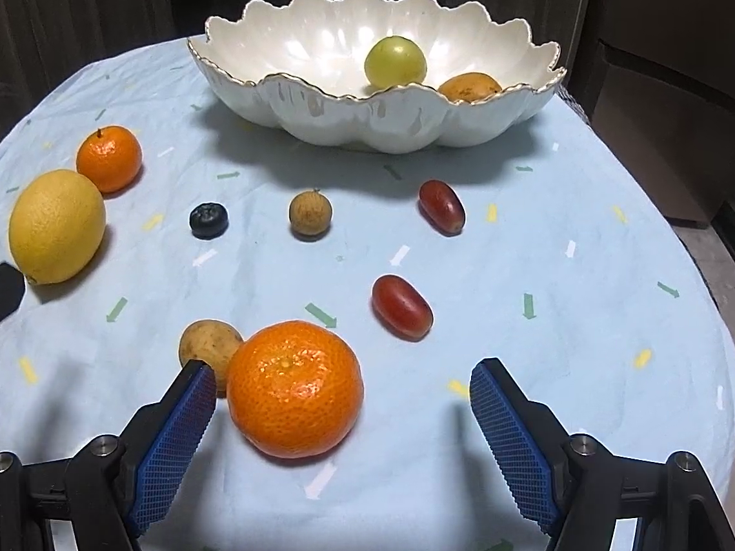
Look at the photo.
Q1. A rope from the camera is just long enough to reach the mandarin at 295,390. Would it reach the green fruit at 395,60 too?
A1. no

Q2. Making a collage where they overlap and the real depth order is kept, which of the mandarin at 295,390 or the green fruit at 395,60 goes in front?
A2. the mandarin

